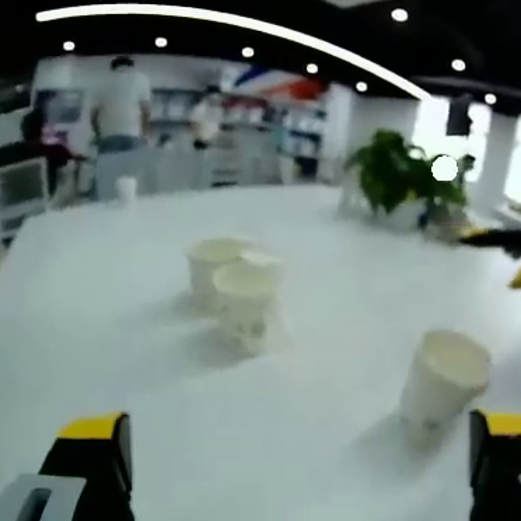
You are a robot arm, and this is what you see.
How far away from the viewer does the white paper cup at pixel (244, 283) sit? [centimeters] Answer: 30.6
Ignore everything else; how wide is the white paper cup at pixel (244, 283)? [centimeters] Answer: 5.9
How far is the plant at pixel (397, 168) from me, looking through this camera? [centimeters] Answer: 73.6
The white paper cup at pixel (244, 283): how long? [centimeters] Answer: 9.5
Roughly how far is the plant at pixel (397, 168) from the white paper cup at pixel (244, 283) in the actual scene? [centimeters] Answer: 63.5
